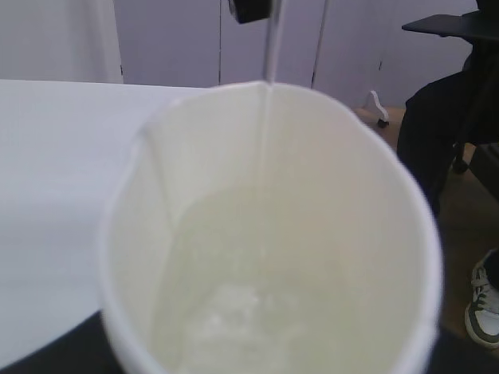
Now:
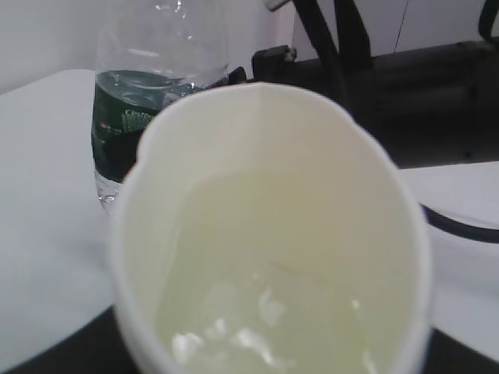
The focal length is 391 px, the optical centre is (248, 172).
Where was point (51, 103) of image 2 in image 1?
out of view
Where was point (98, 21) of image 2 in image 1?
out of view
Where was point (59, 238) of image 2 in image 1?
out of view
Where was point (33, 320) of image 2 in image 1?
out of view
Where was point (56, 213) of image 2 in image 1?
out of view
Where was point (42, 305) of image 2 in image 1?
out of view
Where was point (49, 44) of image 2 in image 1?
out of view
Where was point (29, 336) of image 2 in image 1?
out of view
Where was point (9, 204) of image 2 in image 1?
out of view
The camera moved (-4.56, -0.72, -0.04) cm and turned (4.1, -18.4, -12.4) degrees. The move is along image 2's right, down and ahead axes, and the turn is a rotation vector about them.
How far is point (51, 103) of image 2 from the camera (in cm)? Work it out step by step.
Same point in image 1: out of view, so can't triangulate
Depth ≈ 44.7 cm
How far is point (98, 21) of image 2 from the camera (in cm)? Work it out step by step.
Same point in image 1: out of view, so can't triangulate
Depth ≈ 56.2 cm
